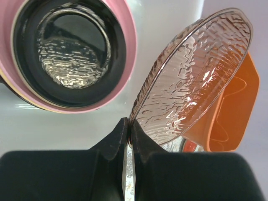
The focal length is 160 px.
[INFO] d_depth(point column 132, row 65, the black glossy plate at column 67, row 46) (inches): 3
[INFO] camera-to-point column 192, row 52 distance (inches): 5
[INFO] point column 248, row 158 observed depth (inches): 31
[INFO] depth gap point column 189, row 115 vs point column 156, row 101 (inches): 2
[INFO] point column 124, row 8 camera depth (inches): 10
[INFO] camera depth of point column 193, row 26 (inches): 4
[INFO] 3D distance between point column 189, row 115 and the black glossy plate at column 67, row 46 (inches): 7
